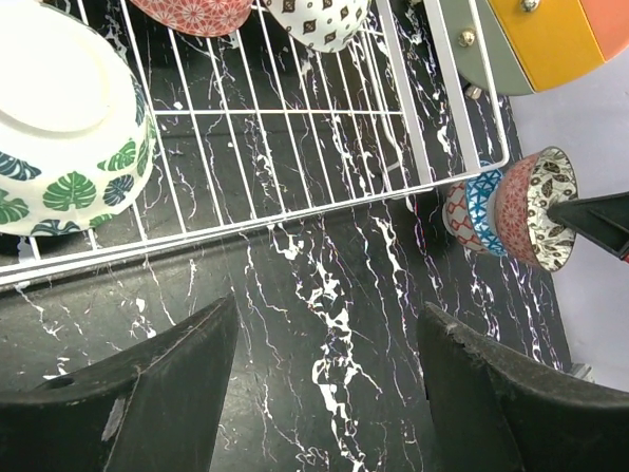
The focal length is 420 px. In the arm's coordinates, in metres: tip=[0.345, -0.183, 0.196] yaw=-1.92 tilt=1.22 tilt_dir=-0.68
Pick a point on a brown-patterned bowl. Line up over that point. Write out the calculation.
Brown-patterned bowl: at (540, 180)
Going straight down, the gripper lands at: (152, 327)
Offset right in the picture ~ 0.322 m
Offset up in the picture ~ 0.154 m
Picture right, in the arm's axes = (cos(yaw), sin(yaw)) = (cos(-1.92), sin(-1.92)) = (-0.342, -0.940)
Picture up, in the arm's axes = (-sin(yaw), cos(yaw)) = (0.940, -0.342)
Move = offset right * picture right + offset up * picture up = 0.322 * (-0.342, -0.940) + 0.154 * (0.940, -0.342) = (0.035, -0.355) m
New position = tip + move = (0.345, -0.183) + (0.035, -0.355) = (0.380, -0.538) m
Distance to move = sqrt(0.035**2 + (-0.355)**2) = 0.357 m
Lined up already (within 0.02 m)? 0.357 >= 0.02, so no
